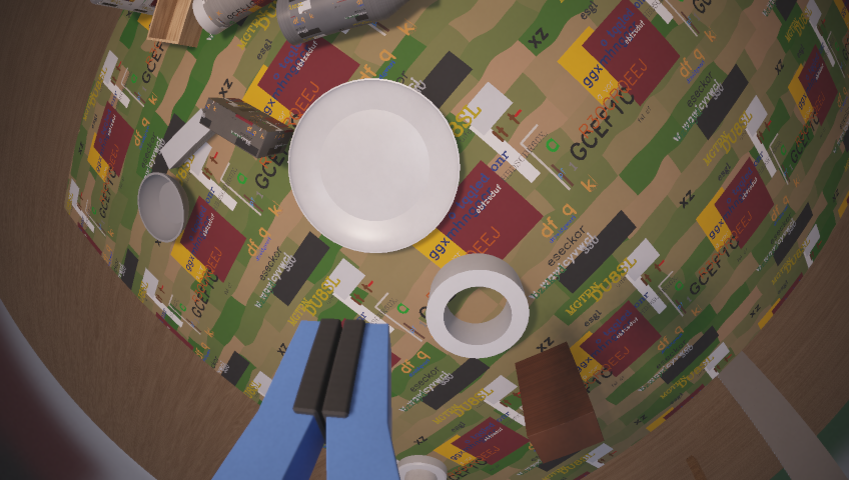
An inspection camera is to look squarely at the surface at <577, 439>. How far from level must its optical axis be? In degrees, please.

90

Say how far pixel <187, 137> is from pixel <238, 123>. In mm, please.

121

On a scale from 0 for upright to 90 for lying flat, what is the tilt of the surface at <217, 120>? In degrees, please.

90

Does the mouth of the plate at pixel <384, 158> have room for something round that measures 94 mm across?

Yep.

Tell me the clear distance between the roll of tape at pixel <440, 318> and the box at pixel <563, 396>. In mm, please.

59

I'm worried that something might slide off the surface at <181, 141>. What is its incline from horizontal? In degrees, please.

0

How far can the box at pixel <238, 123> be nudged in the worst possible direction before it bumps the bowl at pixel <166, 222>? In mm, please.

105

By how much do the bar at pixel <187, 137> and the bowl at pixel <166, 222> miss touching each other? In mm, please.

7

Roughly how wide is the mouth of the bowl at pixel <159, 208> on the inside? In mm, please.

93

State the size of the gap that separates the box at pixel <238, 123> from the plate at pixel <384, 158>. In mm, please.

9

